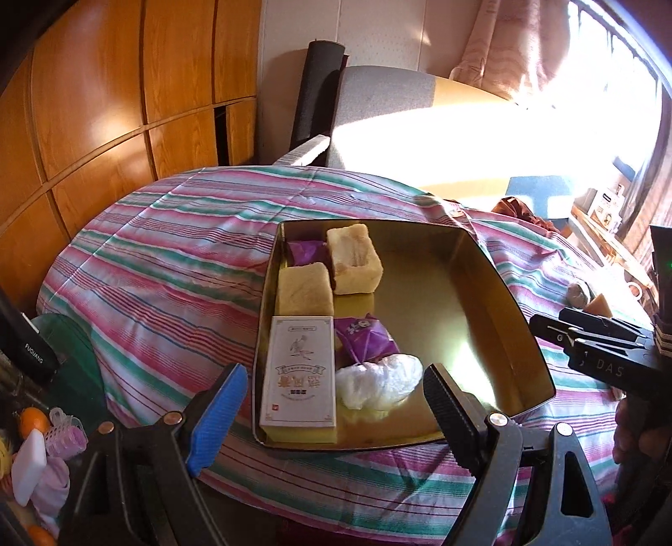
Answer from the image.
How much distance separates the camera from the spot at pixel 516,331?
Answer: approx. 24.3 cm
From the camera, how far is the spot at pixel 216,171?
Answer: approx. 56.9 cm
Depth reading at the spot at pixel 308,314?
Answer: approx. 25.3 cm
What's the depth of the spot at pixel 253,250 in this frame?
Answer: approx. 36.0 cm
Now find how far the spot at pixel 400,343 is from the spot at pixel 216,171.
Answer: approx. 61.0 cm
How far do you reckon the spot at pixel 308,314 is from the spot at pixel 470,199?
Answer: approx. 95.7 cm
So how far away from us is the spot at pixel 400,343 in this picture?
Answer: approx. 27.0 cm
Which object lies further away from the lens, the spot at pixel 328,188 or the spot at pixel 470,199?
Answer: the spot at pixel 470,199
